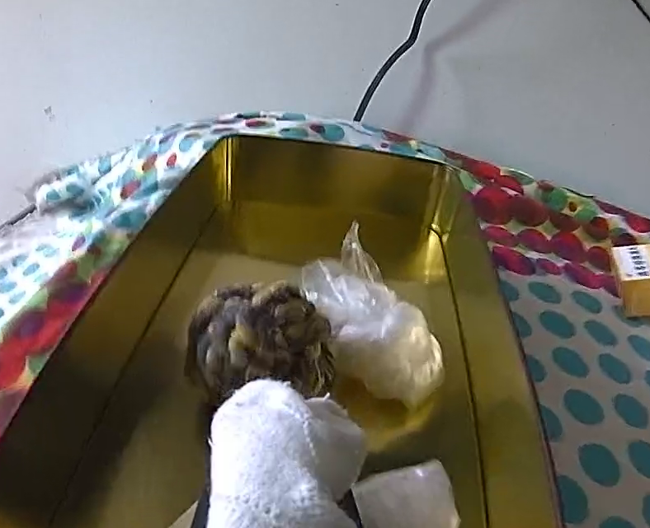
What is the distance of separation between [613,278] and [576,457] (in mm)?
202

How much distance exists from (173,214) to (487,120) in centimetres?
32.3

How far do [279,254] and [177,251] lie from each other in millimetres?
68

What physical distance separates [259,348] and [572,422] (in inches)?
6.33

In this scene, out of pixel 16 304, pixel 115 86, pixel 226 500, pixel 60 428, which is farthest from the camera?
pixel 115 86

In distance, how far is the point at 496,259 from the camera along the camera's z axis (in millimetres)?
344

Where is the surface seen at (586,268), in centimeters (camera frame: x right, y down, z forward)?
(20.4, -0.5, 35.9)

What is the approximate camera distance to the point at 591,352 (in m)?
0.269

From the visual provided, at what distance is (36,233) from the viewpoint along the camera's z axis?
1.929 feet

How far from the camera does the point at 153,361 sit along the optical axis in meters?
0.215

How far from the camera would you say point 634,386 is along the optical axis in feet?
0.815

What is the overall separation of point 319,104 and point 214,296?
363 mm

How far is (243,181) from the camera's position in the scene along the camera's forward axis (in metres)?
0.343

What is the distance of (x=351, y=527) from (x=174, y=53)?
0.542m

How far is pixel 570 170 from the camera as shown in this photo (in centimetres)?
44.1

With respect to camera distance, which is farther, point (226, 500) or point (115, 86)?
point (115, 86)

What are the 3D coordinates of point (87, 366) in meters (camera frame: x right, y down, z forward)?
(-0.085, 0.035, 0.166)

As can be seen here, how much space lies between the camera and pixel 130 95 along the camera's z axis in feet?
1.821

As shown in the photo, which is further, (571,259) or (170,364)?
(571,259)

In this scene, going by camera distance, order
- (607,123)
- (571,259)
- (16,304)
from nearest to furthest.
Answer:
(571,259) < (607,123) < (16,304)

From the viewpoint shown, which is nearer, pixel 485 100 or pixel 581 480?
pixel 581 480

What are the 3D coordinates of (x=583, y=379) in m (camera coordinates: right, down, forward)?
(0.143, 0.056, 0.247)

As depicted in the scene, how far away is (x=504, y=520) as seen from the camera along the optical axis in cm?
14.8
